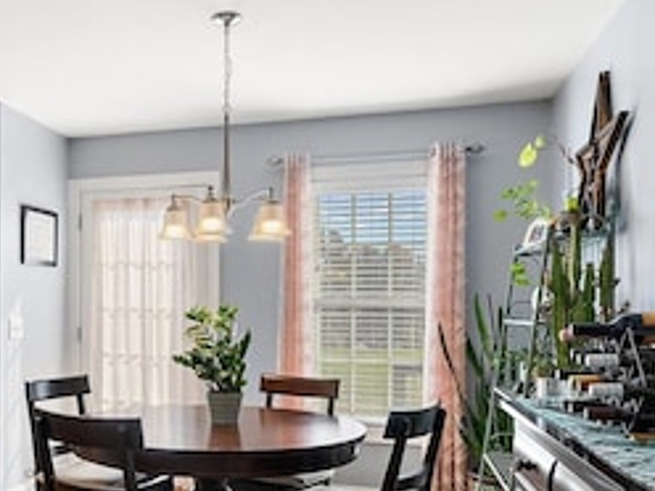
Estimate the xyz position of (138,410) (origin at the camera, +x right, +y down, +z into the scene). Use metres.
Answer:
(-0.96, 0.84, 3.86)

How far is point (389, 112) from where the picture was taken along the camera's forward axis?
206 inches

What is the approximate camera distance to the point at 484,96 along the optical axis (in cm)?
498

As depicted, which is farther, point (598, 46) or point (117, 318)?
point (117, 318)

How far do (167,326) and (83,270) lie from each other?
2.43 ft

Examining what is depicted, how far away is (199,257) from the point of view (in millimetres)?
5275

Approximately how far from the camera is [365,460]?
5.09 metres

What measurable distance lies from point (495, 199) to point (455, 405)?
1254mm

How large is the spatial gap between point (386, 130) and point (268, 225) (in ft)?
6.51

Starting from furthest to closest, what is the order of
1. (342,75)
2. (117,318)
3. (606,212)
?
(117,318)
(342,75)
(606,212)

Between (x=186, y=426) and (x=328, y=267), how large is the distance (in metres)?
2.29

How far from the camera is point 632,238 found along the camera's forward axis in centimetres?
340

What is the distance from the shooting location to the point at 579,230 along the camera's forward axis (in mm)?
3625

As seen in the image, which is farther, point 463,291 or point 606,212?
point 463,291

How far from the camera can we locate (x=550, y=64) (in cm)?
446

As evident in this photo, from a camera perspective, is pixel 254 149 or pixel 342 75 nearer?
pixel 342 75

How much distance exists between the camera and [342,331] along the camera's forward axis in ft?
17.1

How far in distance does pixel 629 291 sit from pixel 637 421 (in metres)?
1.50

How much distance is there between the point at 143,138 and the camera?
5.42 m

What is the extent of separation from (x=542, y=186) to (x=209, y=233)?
2.55 meters

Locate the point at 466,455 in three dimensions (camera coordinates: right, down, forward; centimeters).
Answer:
(78, 127, 493)

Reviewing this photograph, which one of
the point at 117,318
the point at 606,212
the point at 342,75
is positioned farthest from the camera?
the point at 117,318

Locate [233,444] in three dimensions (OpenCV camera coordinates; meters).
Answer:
(-0.33, 0.69, 2.67)
